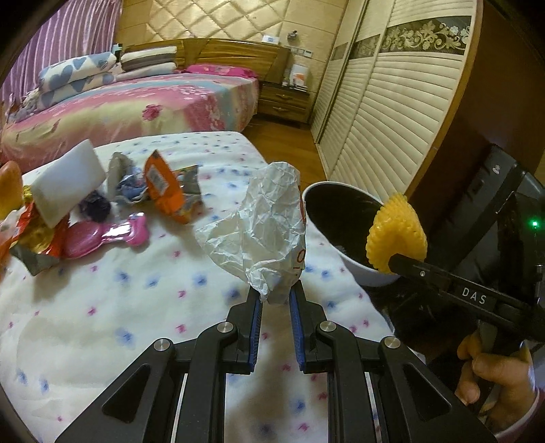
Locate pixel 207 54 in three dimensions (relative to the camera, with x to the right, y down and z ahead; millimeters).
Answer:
(-688, -1819, 1574)

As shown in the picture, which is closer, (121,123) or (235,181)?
(235,181)

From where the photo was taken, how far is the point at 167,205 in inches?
7.08

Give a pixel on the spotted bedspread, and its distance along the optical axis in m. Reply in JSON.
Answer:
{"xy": [102, 290], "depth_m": 0.131}

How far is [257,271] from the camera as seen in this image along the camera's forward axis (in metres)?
0.106

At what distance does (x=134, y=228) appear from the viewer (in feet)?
0.582

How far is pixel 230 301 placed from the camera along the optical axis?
153 millimetres

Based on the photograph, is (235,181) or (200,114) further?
(200,114)

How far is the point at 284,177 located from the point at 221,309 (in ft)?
0.331

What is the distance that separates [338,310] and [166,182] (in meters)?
0.188

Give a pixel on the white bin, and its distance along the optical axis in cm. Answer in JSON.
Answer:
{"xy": [361, 273], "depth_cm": 25.2}

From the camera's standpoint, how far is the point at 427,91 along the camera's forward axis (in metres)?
0.455

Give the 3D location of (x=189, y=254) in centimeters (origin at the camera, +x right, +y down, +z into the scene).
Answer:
(-7.3, 1.8, 17.5)

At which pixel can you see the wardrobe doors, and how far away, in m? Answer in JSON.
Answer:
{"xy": [392, 112], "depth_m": 0.693}

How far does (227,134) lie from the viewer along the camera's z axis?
0.398 m

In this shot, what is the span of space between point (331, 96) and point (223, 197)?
5.951 feet

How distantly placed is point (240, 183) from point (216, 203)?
0.169 feet

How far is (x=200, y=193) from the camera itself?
22.5 centimetres

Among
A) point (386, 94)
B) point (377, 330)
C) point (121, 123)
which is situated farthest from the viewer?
point (386, 94)

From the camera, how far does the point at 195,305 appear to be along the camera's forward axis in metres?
0.143
